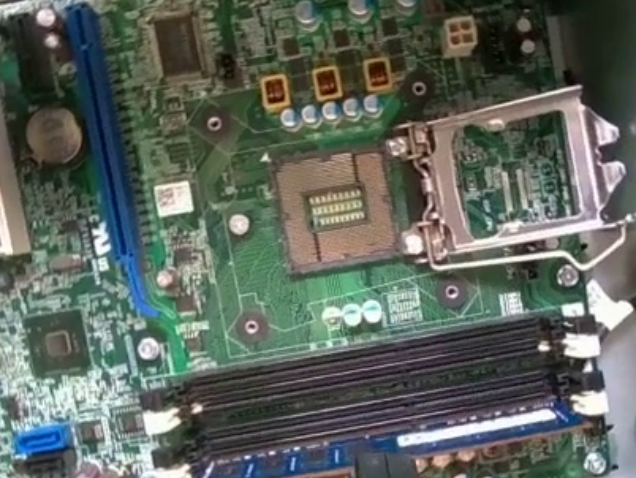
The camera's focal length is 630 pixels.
| depth separation the ram at <467, 437> to the spot at <208, 220> (cm) | 3.3 |
| point-to-point distance the bare CPU socket at <333, 211>–the ram at <467, 437> (cm) | 9.2 |
| camera-to-bare CPU socket at <333, 211> distance (cm) | 23.0 |
| direct distance the spot at <633, 398>–the spot at <314, 108> (cm) | 16.7 |
